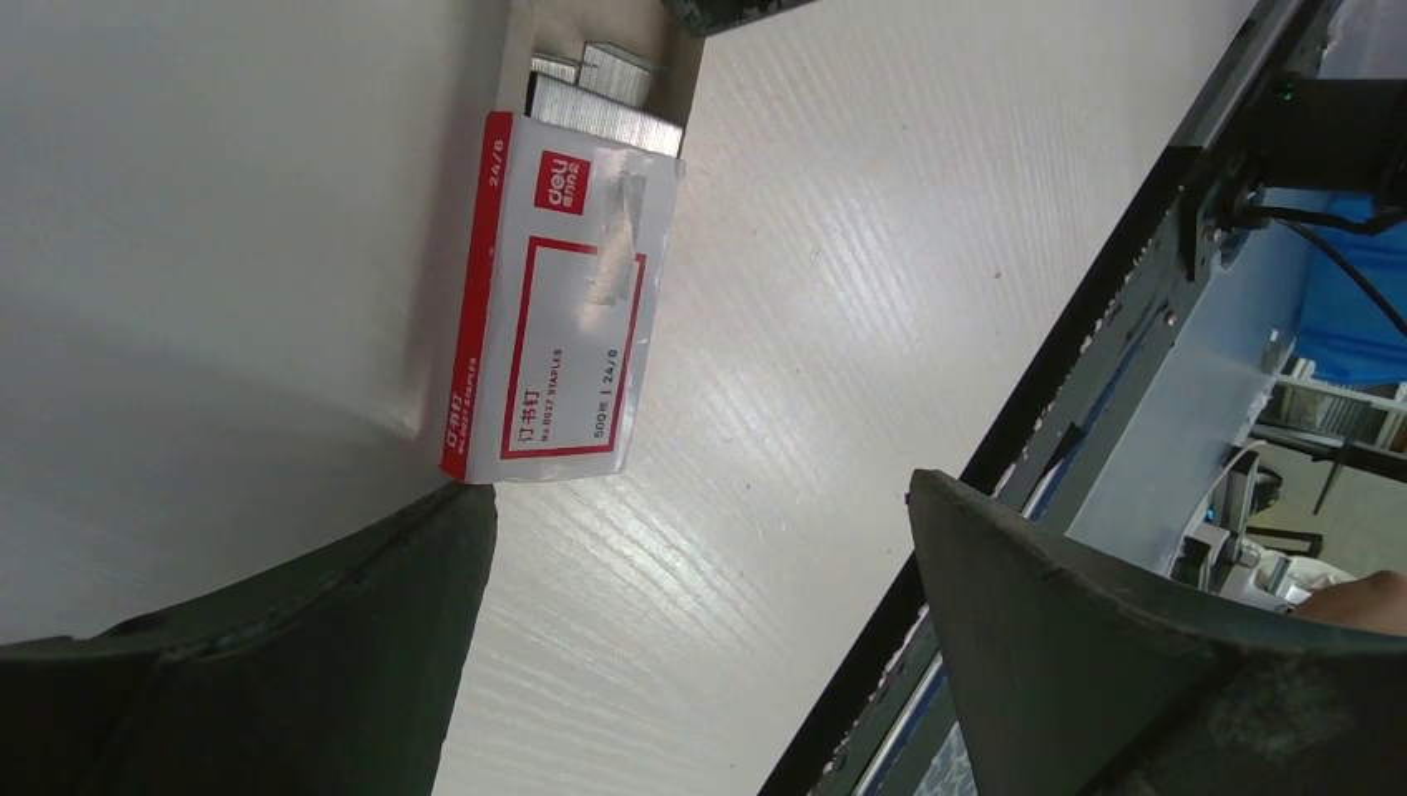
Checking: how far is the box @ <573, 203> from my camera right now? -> 13.3 cm.
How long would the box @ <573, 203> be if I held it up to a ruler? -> 6.7 cm.
